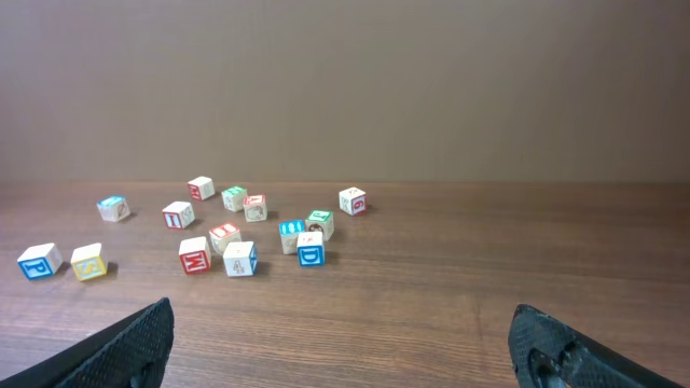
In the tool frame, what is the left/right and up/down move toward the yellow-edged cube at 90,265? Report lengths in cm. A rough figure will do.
It's 31 cm to the left and 18 cm down.
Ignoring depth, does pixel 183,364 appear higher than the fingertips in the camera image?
No.
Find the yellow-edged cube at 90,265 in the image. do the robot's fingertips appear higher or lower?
The robot's fingertips are lower in the image.
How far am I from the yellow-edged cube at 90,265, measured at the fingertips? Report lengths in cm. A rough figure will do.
Something like 45 cm.
